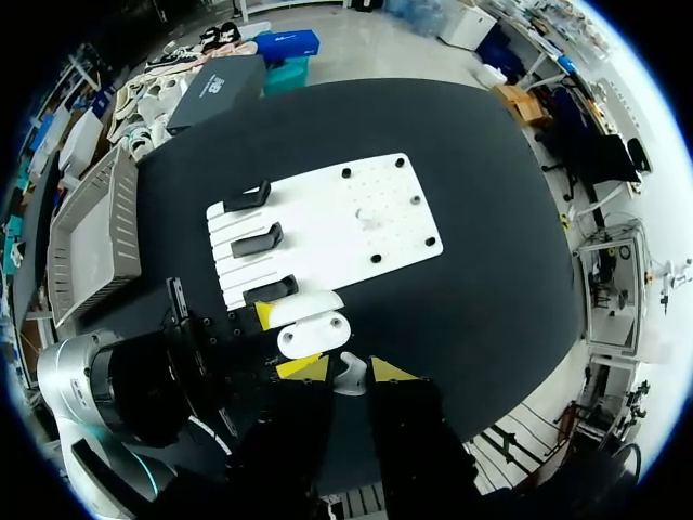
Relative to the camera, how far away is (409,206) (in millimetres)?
297

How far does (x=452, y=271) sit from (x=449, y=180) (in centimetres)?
14.5

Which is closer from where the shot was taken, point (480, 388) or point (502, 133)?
point (480, 388)

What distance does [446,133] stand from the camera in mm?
325

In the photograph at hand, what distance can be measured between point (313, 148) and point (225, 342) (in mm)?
279

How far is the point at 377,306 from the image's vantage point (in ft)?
0.956

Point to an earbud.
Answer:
(349,375)

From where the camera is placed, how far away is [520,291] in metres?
0.325

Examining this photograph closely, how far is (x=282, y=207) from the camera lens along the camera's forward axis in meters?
0.276

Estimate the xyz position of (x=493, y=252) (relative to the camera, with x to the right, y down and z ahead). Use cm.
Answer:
(23.0, -3.1, 31.9)

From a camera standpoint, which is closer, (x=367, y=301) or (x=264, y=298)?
(x=264, y=298)

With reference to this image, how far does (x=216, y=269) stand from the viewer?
0.268m

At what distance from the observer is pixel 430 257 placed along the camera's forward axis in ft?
0.996

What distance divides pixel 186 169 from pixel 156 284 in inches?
7.37

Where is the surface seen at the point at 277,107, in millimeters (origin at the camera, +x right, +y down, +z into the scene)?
(-122, -273, 293)

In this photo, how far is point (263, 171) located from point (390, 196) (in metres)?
0.181

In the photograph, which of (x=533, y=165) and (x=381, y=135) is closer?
(x=381, y=135)

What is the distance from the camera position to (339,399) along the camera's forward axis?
278 mm
